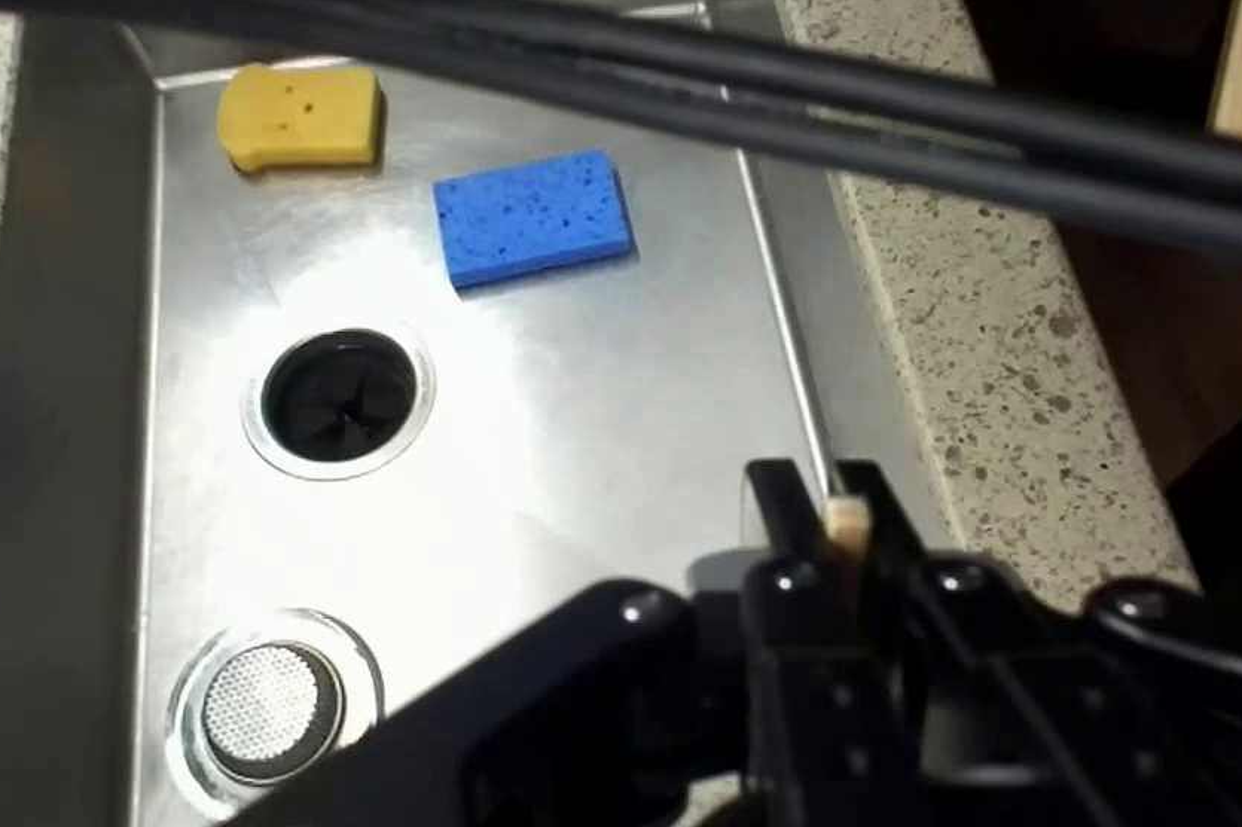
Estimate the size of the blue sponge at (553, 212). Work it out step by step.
Physical size ~ 11.2 cm
Opposite edges: (440, 237), (620, 198)
Size in pixels = sqrt((620 - 440)**2 + (237 - 198)**2) = 184 px
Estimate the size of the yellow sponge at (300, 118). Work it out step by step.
Physical size ~ 10.3 cm
Opposite edges: (217, 118), (378, 118)
Size in pixels = 378 - 217 = 161 px
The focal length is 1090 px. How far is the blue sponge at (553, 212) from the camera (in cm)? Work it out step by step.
Depth = focal length * physical size / size in pixels = 1090 * 11.2 / 184 = 66.3 cm
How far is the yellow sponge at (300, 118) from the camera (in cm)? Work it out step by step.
Depth = focal length * physical size / size in pixels = 1090 * 10.3 / 161 = 69.7 cm
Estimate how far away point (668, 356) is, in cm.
64.2
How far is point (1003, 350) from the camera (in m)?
0.462
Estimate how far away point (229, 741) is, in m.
0.532
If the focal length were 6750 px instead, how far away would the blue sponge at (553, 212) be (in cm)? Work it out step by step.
Depth = focal length * physical size / size in pixels = 6750 * 11.2 / 184 = 410.9 cm
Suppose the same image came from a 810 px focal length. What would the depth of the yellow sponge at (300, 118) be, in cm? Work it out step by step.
Depth = focal length * physical size / size in pixels = 810 * 10.3 / 161 = 51.8 cm
